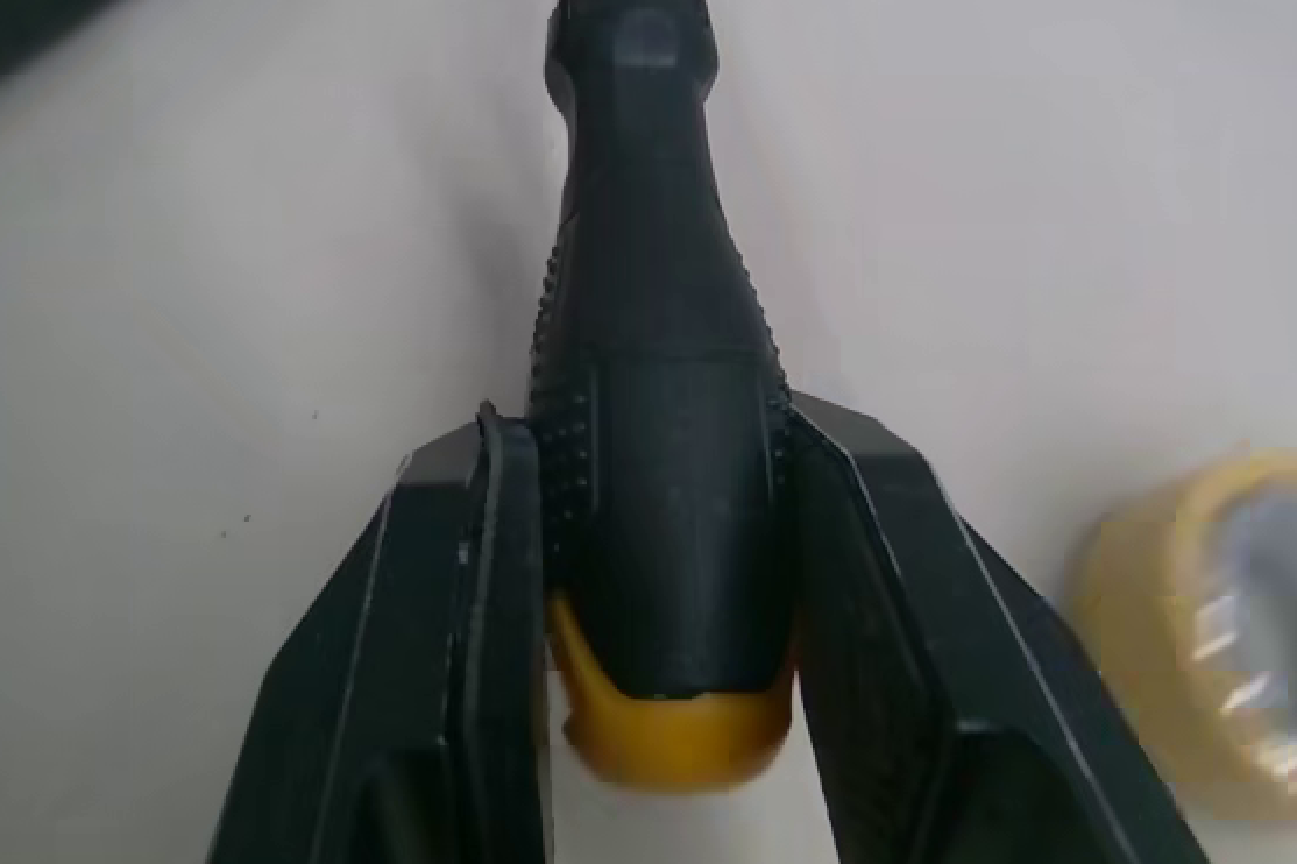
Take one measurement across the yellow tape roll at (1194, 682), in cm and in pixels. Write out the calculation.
True size ≈ 4.1 cm
Endpoints: (1194, 473), (1194, 806)
Apparent size = 806 - 473 = 333 px
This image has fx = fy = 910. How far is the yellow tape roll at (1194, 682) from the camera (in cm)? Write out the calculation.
Distance from the camera = focal length × true size / apparent size = 910 × 4.1 / 333 = 11.2 cm
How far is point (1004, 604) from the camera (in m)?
0.062
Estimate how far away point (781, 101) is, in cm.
15.0
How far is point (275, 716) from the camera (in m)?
0.058
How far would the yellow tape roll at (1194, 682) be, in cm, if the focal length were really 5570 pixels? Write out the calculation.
Distance from the camera = focal length × true size / apparent size = 5570 × 4.1 / 333 = 68.6 cm
